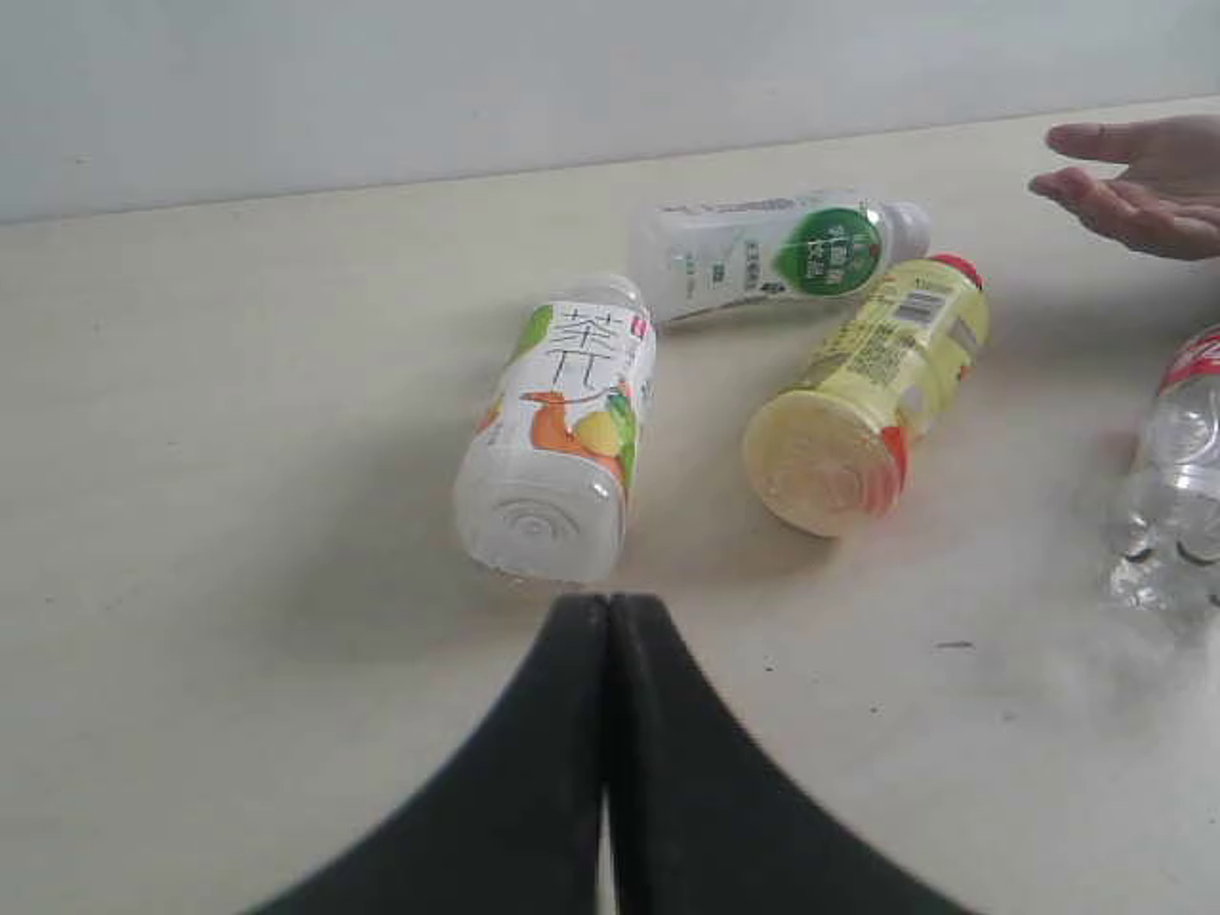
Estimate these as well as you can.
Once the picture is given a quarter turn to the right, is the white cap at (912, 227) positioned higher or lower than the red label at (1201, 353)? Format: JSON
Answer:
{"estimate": "higher"}
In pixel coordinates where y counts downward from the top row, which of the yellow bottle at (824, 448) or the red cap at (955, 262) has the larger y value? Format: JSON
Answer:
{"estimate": "the yellow bottle"}
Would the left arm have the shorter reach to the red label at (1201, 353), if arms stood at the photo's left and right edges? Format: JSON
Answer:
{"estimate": "no"}
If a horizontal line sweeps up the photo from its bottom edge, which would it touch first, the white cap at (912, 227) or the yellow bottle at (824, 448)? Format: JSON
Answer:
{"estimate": "the yellow bottle"}
